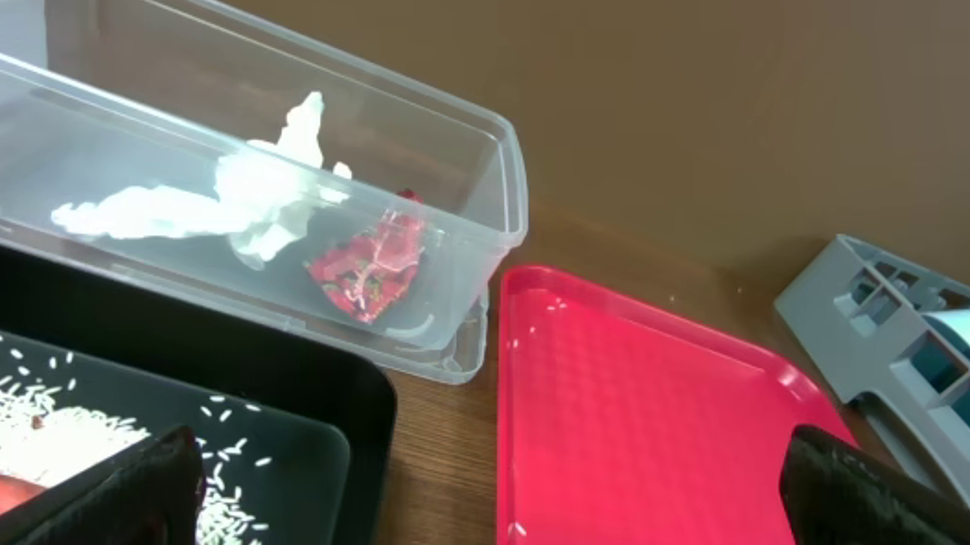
<question>Could you work out how far sideways the hand must move to line up with the red tray @ (x=650, y=407)? Report lengths in mm.</question>
<answer>Right by 106 mm.</answer>
<question>If we only count the gripper's forward direction, how far is the red tray @ (x=650, y=407) from the fingertips? Report lengths in mm.</question>
<answer>251 mm.</answer>
